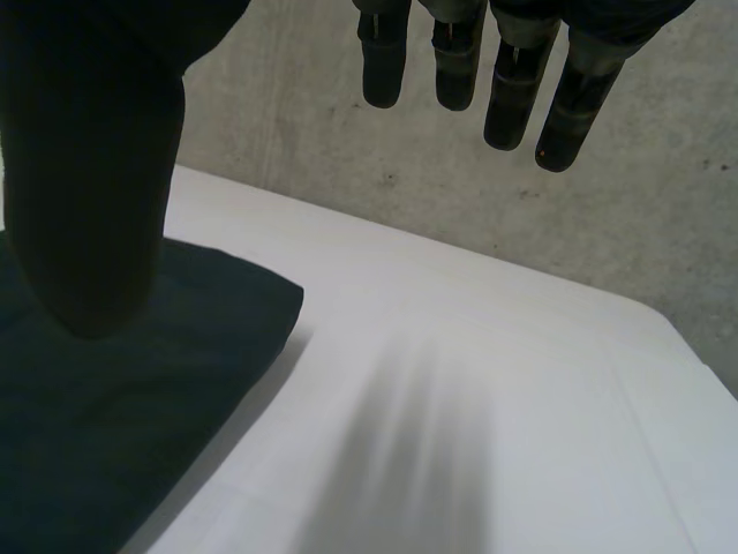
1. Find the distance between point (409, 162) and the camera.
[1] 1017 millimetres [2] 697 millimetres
[2] 697 millimetres
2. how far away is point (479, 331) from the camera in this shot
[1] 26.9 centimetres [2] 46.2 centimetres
[2] 46.2 centimetres
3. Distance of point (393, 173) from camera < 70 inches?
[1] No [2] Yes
[2] Yes
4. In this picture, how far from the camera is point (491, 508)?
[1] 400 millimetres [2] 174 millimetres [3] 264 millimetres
[3] 264 millimetres
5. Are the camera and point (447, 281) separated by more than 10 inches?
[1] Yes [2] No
[1] Yes
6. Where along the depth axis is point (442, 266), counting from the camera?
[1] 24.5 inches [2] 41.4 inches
[1] 24.5 inches
